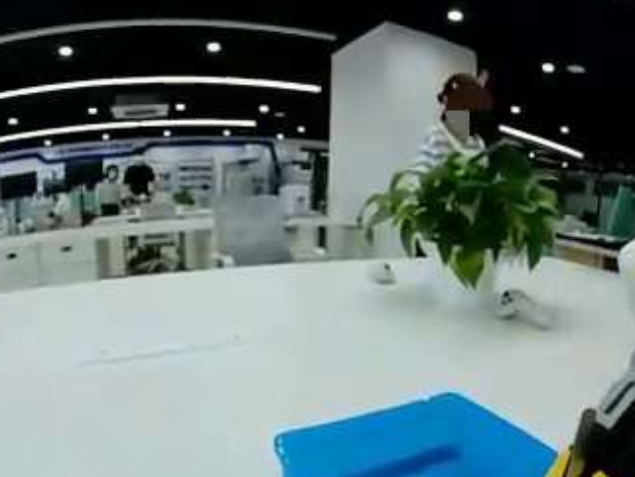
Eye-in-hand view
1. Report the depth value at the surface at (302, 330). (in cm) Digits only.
63.8
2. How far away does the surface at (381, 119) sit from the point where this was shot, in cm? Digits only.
310.2
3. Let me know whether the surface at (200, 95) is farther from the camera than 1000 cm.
Nope
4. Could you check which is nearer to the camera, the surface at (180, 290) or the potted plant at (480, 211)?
potted plant at (480, 211)
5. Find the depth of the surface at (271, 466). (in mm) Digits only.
295
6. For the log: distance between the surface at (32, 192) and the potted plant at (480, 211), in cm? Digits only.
517.4
